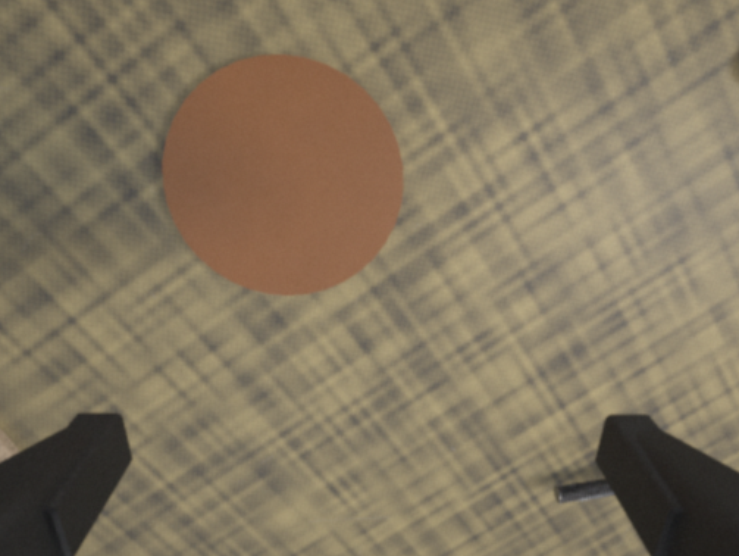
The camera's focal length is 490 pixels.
Question: What's the range from the camera to the spot at pixel (567,5)?
Options: 0.169 m | 0.296 m
Answer: 0.169 m

Question: What's the distance to the coaster at (282,174) from the camera position?
Options: 0.268 m | 0.408 m | 0.116 m | 0.176 m
Answer: 0.176 m

Question: How far off is the spot at pixel (413,325) from whoever took this picture?
Options: 0.293 m | 0.142 m | 0.421 m | 0.204 m
Answer: 0.204 m

Question: Range to the spot at pixel (353,246)?
Options: 0.109 m | 0.187 m
Answer: 0.187 m

Question: How far away does the spot at pixel (56,158) sit from the point where this was shot?
Options: 0.656 m | 0.336 m | 0.172 m
Answer: 0.172 m

Question: For this image, is the spot at pixel (432,308) less than 0.3 m away from the camera?
Options: No | Yes
Answer: Yes

Question: So how far away from us is the spot at pixel (711,78) in this picture?
Options: 0.397 m | 0.268 m | 0.181 m | 0.122 m
Answer: 0.181 m

Question: Is the spot at pixel (694,78) less than 0.1 m away from where the picture was taken?
Options: Yes | No
Answer: No

